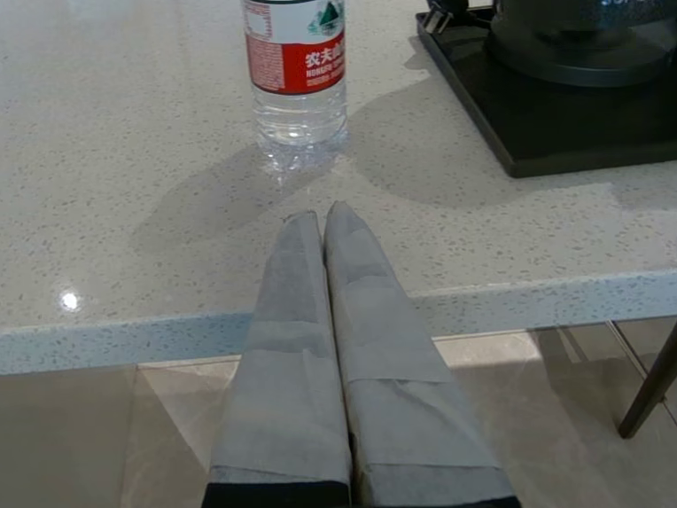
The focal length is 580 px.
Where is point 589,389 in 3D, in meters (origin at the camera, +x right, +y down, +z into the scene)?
(0.530, 0.291, 1.284)

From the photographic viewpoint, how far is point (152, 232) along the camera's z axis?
0.348 metres

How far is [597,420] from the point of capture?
4.043ft

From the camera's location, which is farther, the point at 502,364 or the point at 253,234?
the point at 502,364

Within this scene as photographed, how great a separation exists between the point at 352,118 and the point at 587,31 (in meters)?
0.191

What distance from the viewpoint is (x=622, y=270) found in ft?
1.080

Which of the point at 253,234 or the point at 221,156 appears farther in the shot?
the point at 221,156

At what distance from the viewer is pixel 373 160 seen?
40.4 cm

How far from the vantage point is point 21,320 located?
0.294 metres

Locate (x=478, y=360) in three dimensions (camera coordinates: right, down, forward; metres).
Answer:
(0.310, 0.242, 1.335)

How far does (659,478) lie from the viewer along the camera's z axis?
3.781 feet

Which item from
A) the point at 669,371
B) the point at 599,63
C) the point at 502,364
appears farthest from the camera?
the point at 502,364

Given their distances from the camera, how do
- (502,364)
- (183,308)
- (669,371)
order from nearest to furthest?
1. (183,308)
2. (669,371)
3. (502,364)

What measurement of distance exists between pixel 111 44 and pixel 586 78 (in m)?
0.425

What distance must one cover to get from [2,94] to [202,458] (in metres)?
0.904

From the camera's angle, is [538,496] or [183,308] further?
[538,496]

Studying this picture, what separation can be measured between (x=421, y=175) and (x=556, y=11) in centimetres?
15.7

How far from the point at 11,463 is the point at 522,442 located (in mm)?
950

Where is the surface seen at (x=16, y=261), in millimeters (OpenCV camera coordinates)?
(-199, 4, 327)

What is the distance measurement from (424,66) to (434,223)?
0.664 ft

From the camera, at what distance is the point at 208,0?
2.036 feet

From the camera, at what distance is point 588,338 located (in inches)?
54.13

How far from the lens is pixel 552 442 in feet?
3.925
